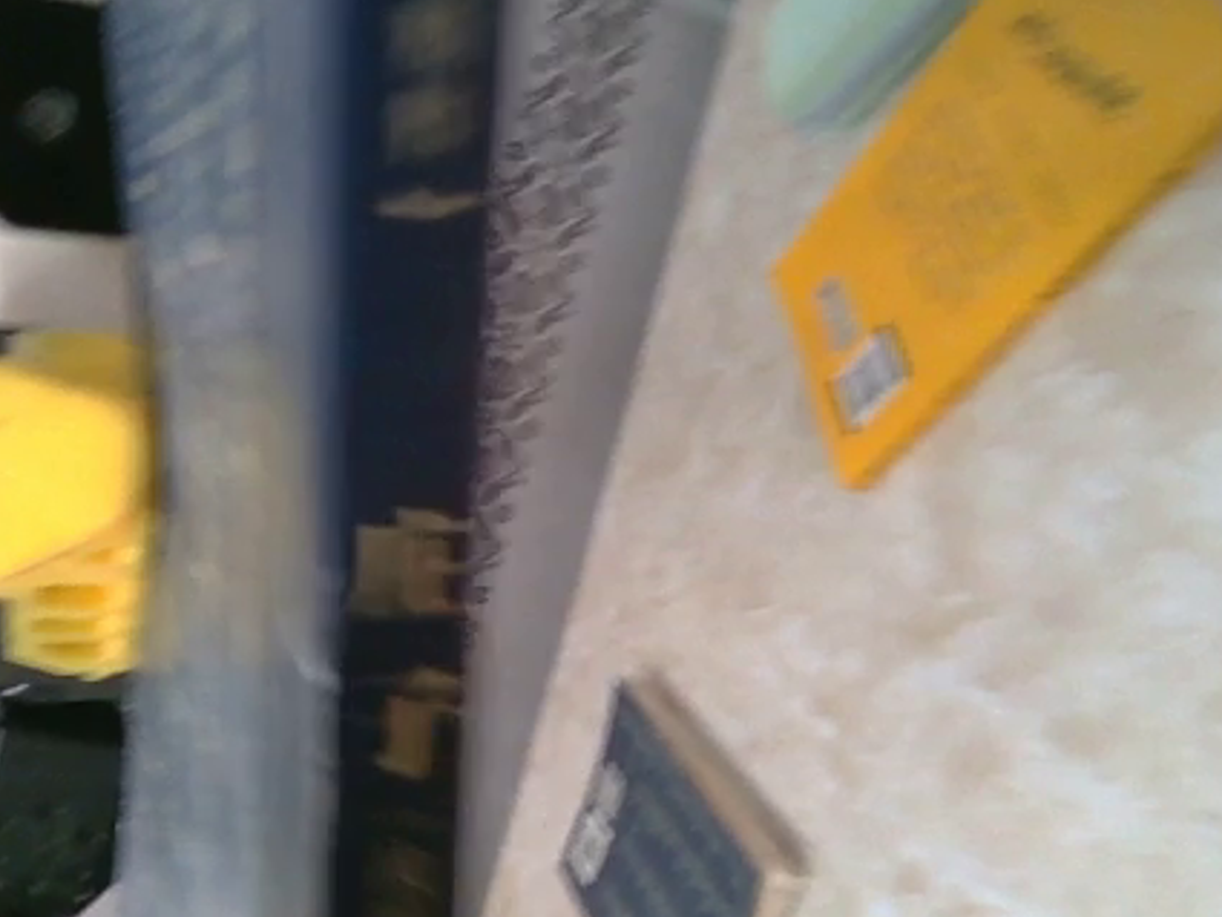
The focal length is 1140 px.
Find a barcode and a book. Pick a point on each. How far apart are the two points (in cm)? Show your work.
Barcode: pixel (872, 375), depth ≈ 48.5 cm
Book: pixel (1102, 64), depth ≈ 39.2 cm
Difference in the image plane ≈ 10.3 cm
Depth difference = 48.5 - 39.2 = 9.3 cm
Straight-line distance = √(difference in the image plane² + depth difference²) = √(10.3² + 9.3²) = 13.9 cm
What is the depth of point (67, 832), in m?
0.30
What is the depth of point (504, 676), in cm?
81.8
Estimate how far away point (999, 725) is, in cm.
39.6
